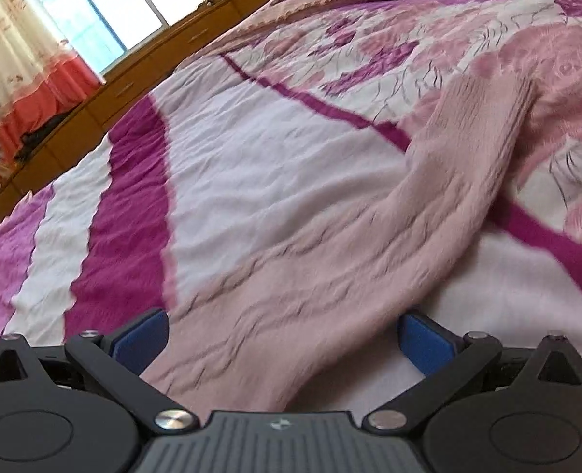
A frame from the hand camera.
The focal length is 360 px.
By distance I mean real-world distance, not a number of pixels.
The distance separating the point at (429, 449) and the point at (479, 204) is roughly 0.139 metres.
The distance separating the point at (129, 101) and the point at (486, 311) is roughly 2.372 metres.
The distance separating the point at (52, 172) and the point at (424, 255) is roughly 2.525 metres.
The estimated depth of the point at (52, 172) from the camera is 2.016 metres.
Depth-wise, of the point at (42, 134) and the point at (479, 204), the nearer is the point at (479, 204).
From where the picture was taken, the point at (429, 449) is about 0.047 metres away.
